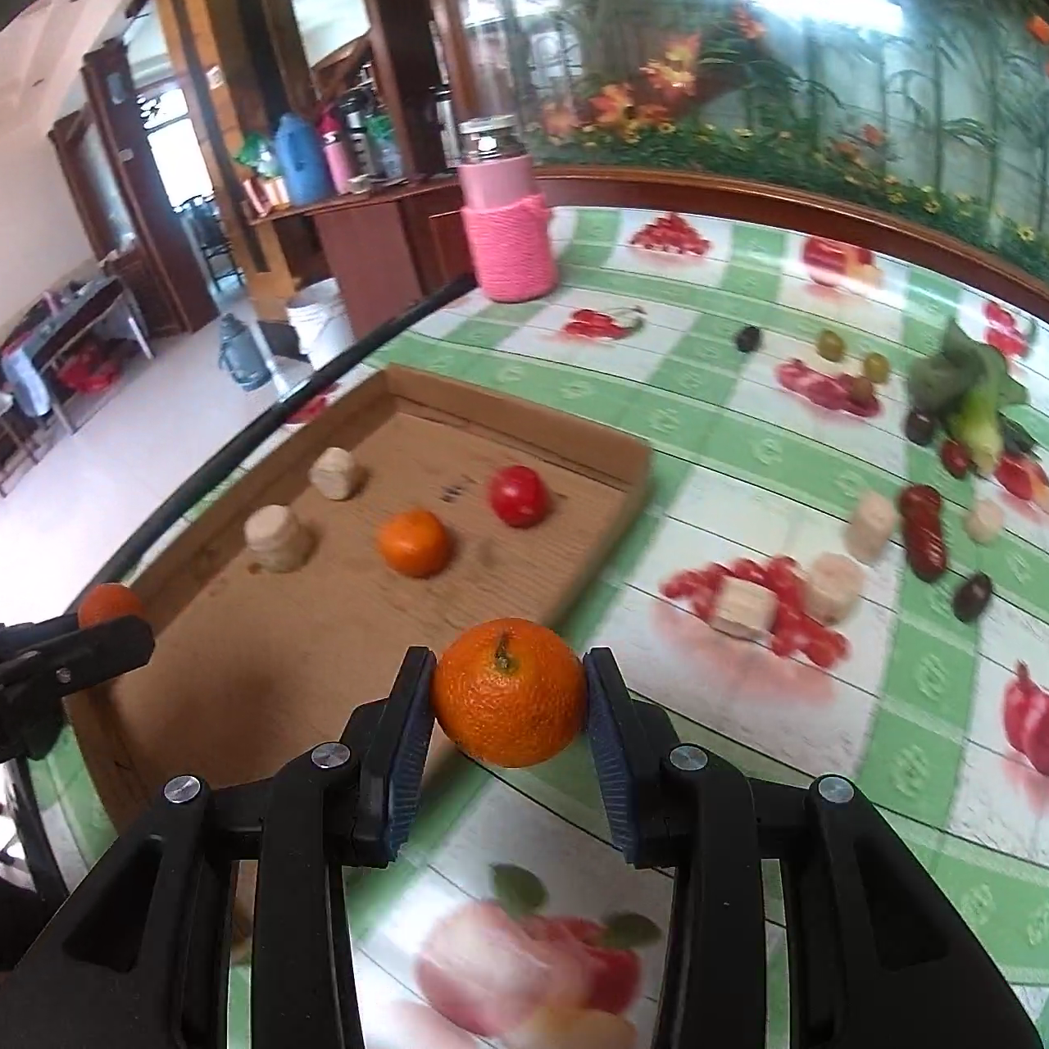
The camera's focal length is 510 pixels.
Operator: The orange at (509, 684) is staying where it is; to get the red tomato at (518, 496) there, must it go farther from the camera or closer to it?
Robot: Closer.
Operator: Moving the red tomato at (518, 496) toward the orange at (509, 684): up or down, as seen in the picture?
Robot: Down.
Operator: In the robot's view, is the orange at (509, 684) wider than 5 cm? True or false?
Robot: False.
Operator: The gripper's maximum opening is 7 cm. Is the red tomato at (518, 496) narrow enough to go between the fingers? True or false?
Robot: True.
